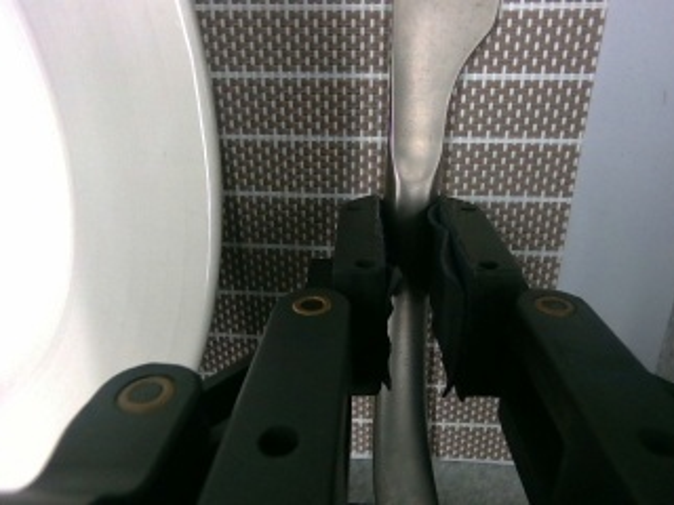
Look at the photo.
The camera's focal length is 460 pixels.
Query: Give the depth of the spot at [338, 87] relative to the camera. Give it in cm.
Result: 9.3 centimetres
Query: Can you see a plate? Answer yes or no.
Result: yes
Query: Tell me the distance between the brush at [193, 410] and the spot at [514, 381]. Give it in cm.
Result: no brush visible
